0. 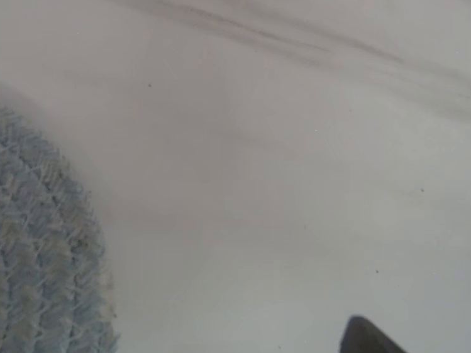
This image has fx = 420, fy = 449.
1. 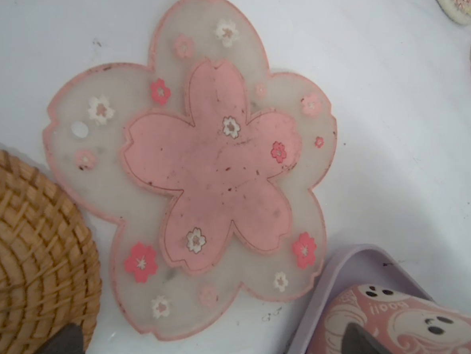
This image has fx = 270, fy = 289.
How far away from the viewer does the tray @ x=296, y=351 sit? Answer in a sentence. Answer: In camera coordinates, the tray @ x=296, y=351 has a depth of 14.3 centimetres.
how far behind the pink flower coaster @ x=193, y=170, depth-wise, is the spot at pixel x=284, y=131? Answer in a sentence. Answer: The distance from the camera to the spot at pixel x=284, y=131 exceeds that to the pink flower coaster @ x=193, y=170 by 2.9 centimetres.
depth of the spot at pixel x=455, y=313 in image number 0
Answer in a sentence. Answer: The spot at pixel x=455, y=313 in image number 0 is at a depth of 18.7 centimetres.
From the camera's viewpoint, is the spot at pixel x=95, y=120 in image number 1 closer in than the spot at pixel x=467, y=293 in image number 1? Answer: Yes.
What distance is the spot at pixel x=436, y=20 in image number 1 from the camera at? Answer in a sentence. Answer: The scene depth at the spot at pixel x=436, y=20 in image number 1 is 24.7 centimetres.
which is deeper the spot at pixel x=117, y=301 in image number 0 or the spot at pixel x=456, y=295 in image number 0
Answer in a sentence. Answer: Between the spot at pixel x=456, y=295 in image number 0 and the spot at pixel x=117, y=301 in image number 0, the one that lies farther from the camera is the spot at pixel x=456, y=295 in image number 0.
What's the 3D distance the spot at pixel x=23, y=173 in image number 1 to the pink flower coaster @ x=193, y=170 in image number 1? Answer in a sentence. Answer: The pink flower coaster @ x=193, y=170 in image number 1 lies at a distance from the spot at pixel x=23, y=173 in image number 1 of about 6.9 centimetres.
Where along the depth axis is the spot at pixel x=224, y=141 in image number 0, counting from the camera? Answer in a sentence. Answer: The distance from the camera to the spot at pixel x=224, y=141 in image number 0 is 13.2 centimetres.
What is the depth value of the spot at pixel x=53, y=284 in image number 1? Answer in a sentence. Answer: From the lens, the spot at pixel x=53, y=284 in image number 1 is about 9.7 centimetres away.
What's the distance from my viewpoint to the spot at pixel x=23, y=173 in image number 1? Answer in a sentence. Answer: The spot at pixel x=23, y=173 in image number 1 appears at a camera distance of 9.4 centimetres.
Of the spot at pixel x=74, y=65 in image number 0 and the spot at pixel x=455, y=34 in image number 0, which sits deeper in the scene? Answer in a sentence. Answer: Depth comparison of the spot at pixel x=74, y=65 in image number 0 and the spot at pixel x=455, y=34 in image number 0: the farther is the spot at pixel x=455, y=34 in image number 0.
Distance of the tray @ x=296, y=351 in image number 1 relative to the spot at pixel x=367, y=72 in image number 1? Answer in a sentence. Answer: The direct distance between the spot at pixel x=367, y=72 in image number 1 and the tray @ x=296, y=351 in image number 1 works out to 17.6 centimetres.
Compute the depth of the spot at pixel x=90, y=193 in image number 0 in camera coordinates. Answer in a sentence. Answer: From where the picture was taken, the spot at pixel x=90, y=193 in image number 0 is about 11.4 centimetres away.
